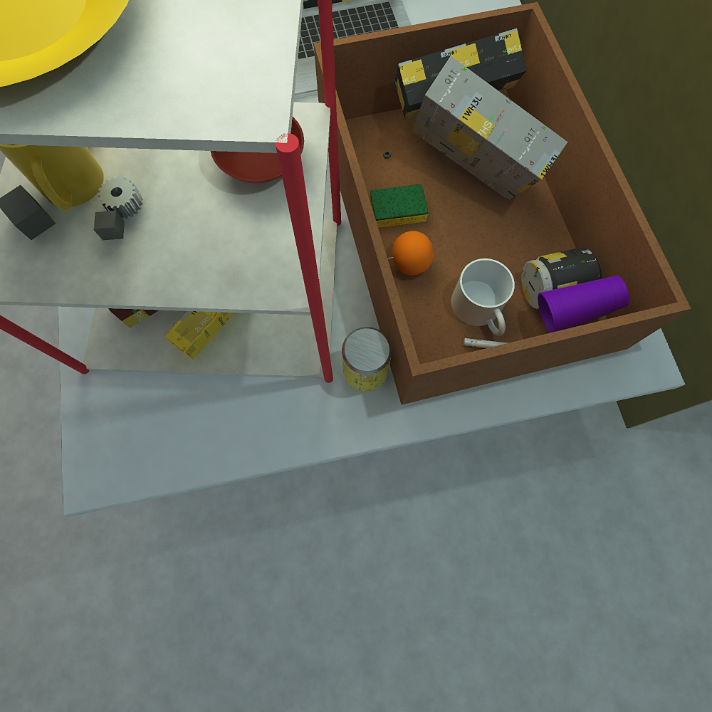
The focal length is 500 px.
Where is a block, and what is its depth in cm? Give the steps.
Position in the image: (25, 212)
Edges: (12, 223), (37, 202)
Apparent span = sqrt((37 - 12)^2 + (223 - 202)^2) = 33 px
Actual span ≈ 3.6 cm
Distance = focal length * actual span / apparent span = 500 * 3.6 / 33 = 54.5 cm
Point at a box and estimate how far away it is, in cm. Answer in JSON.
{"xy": [477, 56], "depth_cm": 83.6}
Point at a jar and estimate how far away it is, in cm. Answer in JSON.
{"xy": [558, 272], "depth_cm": 79.6}
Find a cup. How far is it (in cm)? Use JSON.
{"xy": [582, 302], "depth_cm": 74.6}
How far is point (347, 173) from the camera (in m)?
0.805
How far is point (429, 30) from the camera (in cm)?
86.0
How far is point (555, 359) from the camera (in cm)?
78.3
